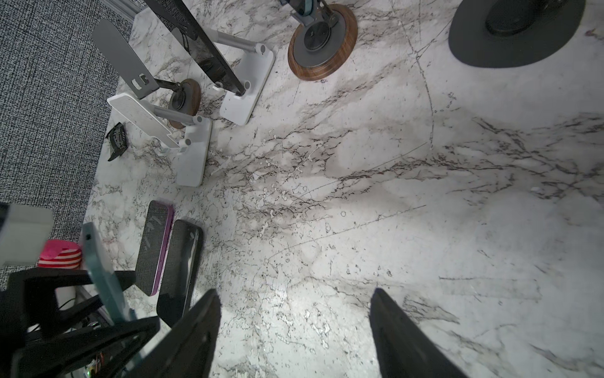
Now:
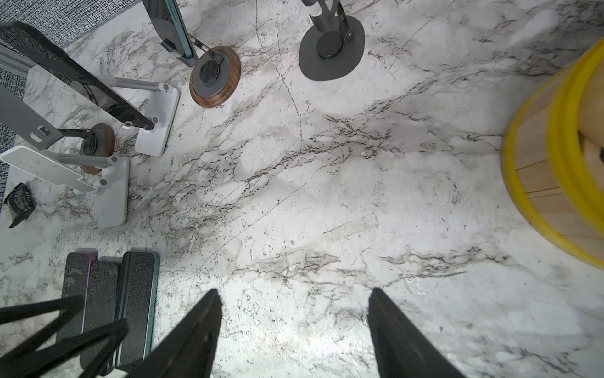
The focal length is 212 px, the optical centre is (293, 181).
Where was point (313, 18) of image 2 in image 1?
out of view
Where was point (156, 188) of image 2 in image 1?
[234, 158]
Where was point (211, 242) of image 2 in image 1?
[286, 236]
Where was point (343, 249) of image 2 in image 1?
[467, 311]
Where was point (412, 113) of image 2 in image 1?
out of view
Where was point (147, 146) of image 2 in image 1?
[232, 111]
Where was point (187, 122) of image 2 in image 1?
[278, 93]
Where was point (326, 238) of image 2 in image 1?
[442, 286]
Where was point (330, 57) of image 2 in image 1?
[507, 34]
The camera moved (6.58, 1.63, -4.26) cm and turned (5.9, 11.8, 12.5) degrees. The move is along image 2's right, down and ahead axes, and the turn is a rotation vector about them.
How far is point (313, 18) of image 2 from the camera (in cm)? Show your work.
Match in image 1: out of view, so can't triangulate
Depth ≈ 20.9 cm
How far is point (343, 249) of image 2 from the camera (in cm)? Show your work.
Match in image 1: (467, 311)
Lens distortion: small, but non-square pixels can throw off triangulation
Depth ≈ 22.4 cm
